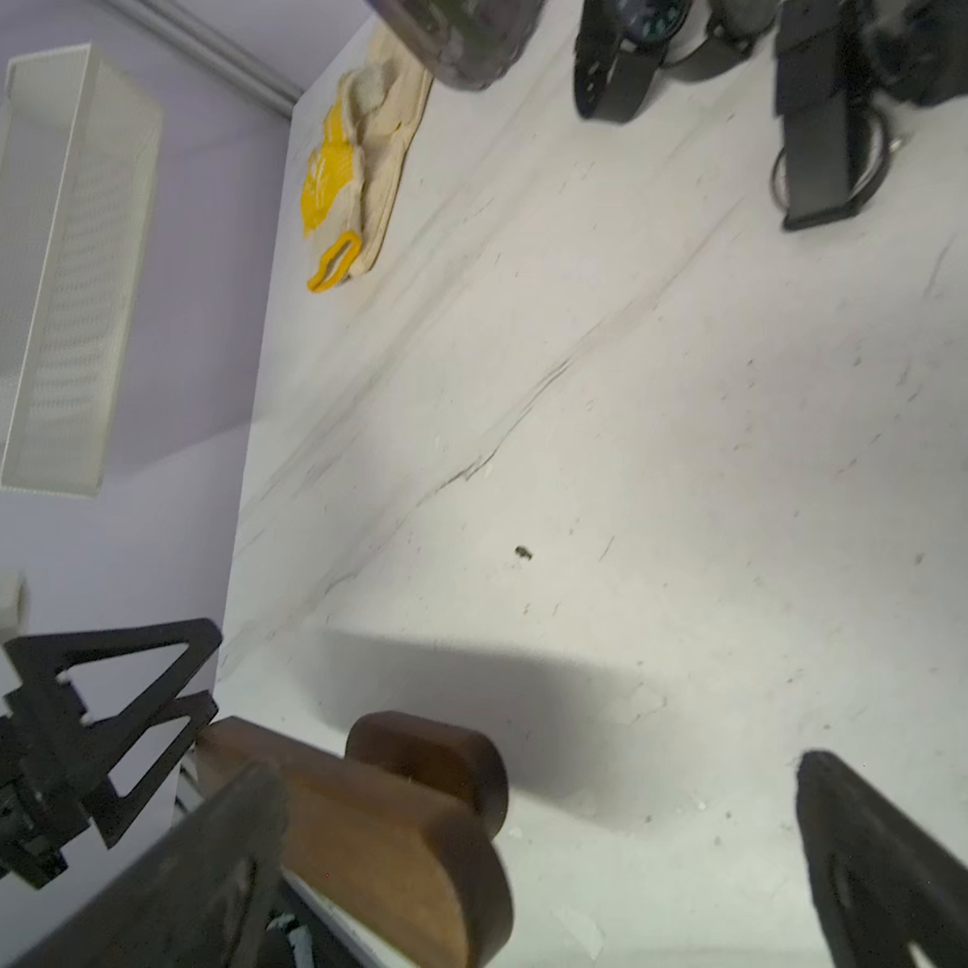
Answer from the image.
Is the watch at column 628, row 48 less than 140 millimetres from where the fingers end? Return JSON.
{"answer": false}
